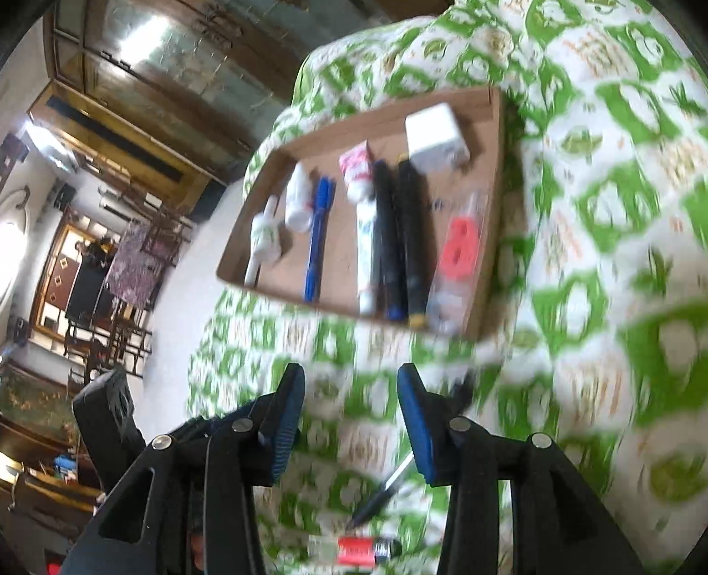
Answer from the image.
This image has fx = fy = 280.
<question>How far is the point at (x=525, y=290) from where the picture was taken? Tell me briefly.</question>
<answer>Around 14.3 centimetres.</answer>
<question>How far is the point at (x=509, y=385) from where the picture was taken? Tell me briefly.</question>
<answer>Around 12.9 centimetres.</answer>
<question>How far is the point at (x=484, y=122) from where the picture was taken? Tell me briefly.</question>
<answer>Around 19.9 centimetres.</answer>
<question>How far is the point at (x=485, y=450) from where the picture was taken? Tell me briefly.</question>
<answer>Around 5.9 centimetres.</answer>
